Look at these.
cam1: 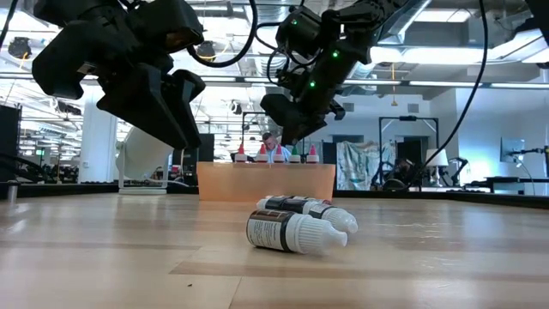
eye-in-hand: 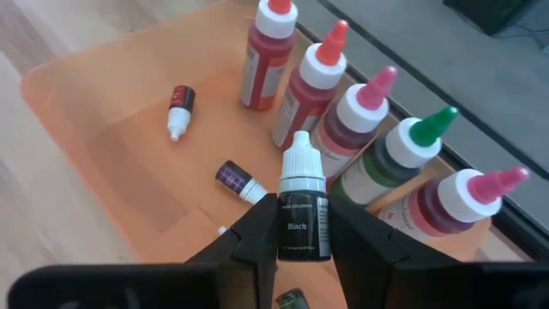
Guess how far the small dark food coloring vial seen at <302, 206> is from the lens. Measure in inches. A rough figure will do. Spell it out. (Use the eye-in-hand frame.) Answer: Four inches
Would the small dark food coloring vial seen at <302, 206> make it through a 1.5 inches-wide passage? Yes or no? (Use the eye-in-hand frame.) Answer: Yes
